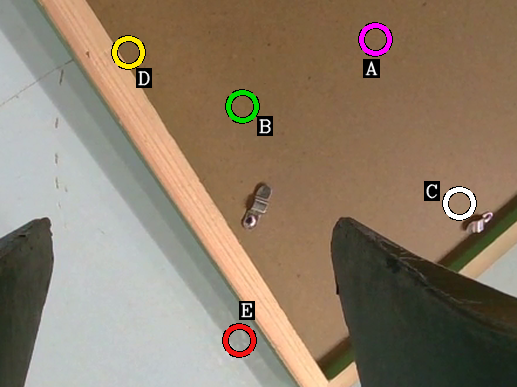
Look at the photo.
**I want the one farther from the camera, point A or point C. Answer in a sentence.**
The farther one is point C.

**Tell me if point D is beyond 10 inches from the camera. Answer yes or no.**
no

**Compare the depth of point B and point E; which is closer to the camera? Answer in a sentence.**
That's point B.

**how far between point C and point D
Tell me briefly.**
Around 8.6 inches.

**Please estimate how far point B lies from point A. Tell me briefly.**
Looks like 3.0 inches.

